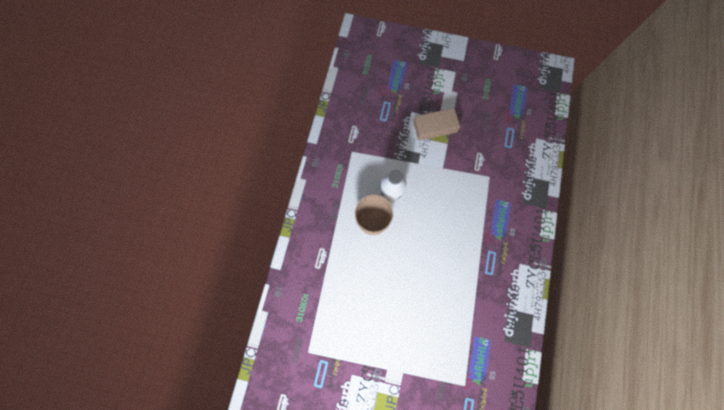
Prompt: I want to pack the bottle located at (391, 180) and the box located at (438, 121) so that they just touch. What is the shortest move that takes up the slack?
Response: 5.2 in.

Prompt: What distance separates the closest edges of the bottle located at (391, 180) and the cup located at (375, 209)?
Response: 0.5 in.

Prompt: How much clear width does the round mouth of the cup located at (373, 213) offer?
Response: 3.2 in.

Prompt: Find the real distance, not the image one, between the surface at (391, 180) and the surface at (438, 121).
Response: 9.9 in.

